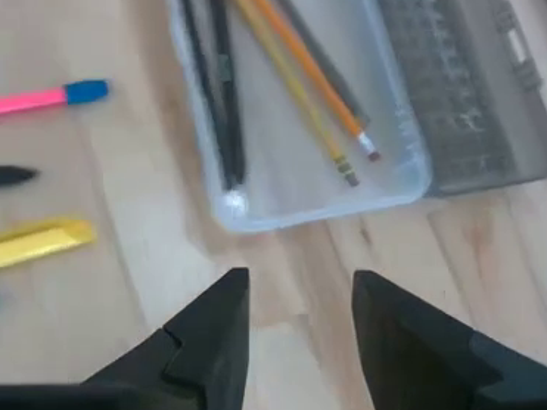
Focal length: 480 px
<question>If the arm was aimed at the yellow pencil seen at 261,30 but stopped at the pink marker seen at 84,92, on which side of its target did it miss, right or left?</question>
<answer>left</answer>
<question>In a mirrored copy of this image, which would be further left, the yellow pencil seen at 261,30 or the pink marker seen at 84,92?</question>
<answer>the yellow pencil</answer>
